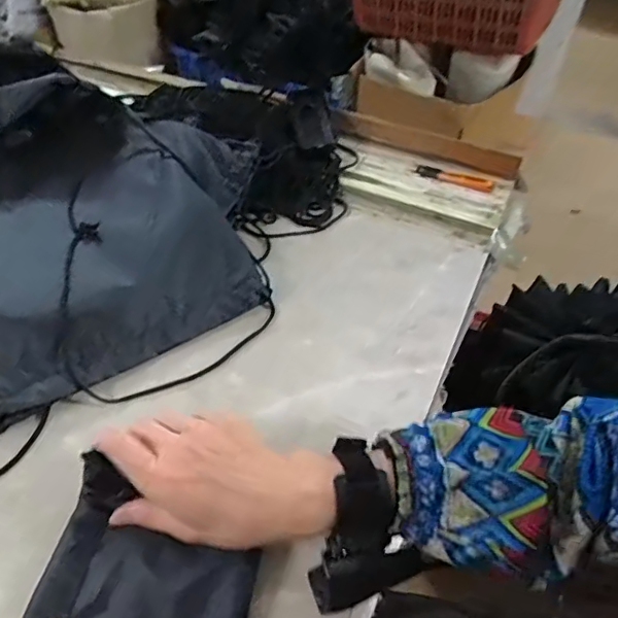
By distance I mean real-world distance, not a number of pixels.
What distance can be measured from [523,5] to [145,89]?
100.7cm

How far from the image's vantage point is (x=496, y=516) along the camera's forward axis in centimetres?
35.9

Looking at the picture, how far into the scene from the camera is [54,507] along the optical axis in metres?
0.42

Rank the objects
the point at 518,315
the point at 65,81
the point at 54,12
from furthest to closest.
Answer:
the point at 54,12, the point at 518,315, the point at 65,81

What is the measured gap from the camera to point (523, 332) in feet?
2.84

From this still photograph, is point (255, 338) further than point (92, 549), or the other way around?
point (255, 338)

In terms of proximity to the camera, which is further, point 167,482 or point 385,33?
point 385,33

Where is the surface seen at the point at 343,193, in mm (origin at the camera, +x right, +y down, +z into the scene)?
(42, -141, 708)

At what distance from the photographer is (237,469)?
37.2cm

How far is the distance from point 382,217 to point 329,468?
37.4cm

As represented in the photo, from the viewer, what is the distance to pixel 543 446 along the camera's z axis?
366 millimetres

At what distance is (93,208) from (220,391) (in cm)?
24.3

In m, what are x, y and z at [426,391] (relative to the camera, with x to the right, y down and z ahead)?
(0.104, 0.073, 0.515)

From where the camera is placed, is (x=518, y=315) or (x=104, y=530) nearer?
(x=104, y=530)

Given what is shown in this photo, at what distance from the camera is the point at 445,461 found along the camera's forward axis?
0.37 metres

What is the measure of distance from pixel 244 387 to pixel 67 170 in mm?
329

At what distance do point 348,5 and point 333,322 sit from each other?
4.175ft

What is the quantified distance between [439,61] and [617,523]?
1.49 m

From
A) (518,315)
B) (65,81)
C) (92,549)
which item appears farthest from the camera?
(518,315)

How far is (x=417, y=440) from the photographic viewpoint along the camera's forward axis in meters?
0.38

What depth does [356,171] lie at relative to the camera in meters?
0.73

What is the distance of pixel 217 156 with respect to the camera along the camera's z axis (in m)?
0.65

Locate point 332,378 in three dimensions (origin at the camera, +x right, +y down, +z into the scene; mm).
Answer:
(20, 61, 512)
